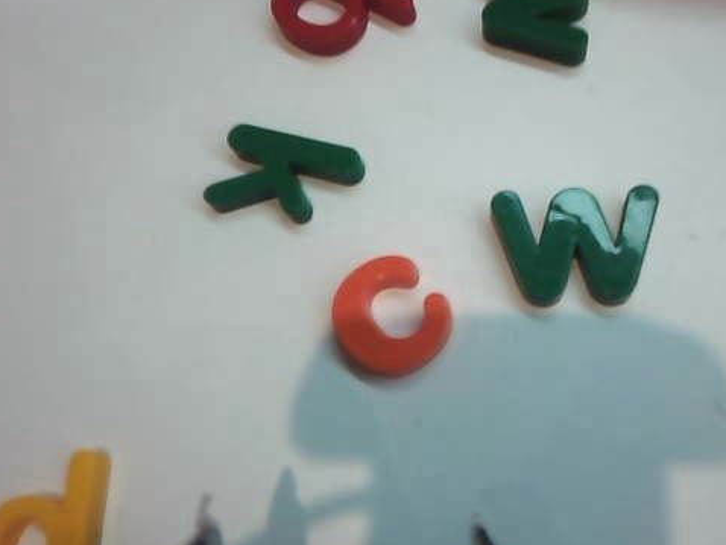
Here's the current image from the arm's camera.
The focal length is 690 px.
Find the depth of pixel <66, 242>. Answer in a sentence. The camera sees pixel <66, 242> at a depth of 163 mm.
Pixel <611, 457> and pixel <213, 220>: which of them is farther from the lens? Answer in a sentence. Between pixel <611, 457> and pixel <213, 220>, the more distant from the lens is pixel <213, 220>.
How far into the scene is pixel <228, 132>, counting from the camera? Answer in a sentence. Relative to the camera, pixel <228, 132> sits at a depth of 163 mm.
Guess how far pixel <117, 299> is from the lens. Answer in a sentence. The photo places pixel <117, 299> at a depth of 155 mm.
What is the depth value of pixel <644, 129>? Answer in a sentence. In camera coordinates, pixel <644, 129> has a depth of 142 mm.
